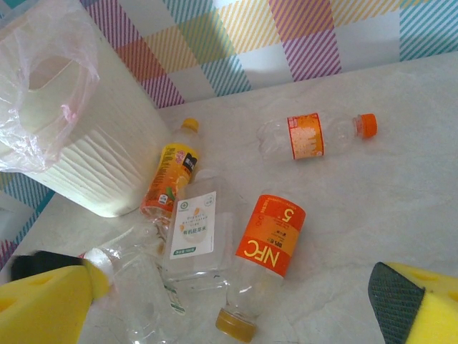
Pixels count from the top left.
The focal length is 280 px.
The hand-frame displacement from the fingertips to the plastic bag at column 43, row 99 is 21.5 cm left, 0.6 cm up and 25.9 cm forward.
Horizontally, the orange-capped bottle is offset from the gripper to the right.
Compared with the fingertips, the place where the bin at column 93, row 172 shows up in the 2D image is higher.
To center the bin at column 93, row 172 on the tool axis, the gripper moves 20.3 cm left and 11.4 cm down.
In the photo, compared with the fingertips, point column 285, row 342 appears lower.
